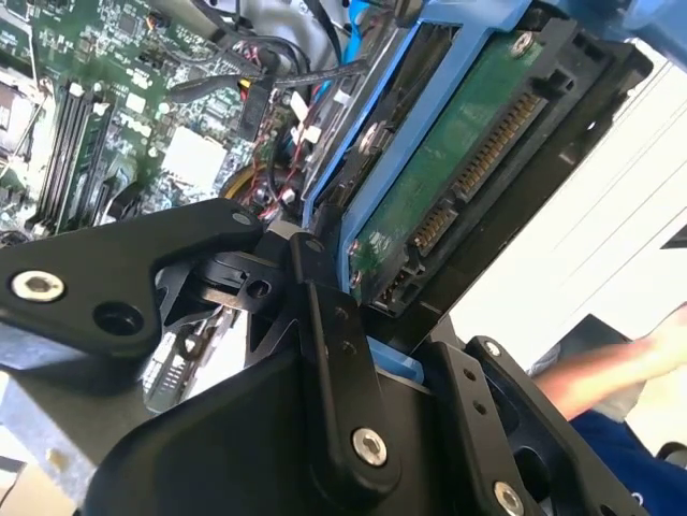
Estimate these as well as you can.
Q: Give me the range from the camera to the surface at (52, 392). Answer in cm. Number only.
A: 6.0
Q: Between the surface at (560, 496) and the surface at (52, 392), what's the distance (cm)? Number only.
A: 9.5
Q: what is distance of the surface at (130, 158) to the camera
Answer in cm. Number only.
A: 39.1
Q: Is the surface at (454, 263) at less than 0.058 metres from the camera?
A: no
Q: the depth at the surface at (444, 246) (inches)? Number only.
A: 3.8
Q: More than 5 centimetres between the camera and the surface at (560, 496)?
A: yes
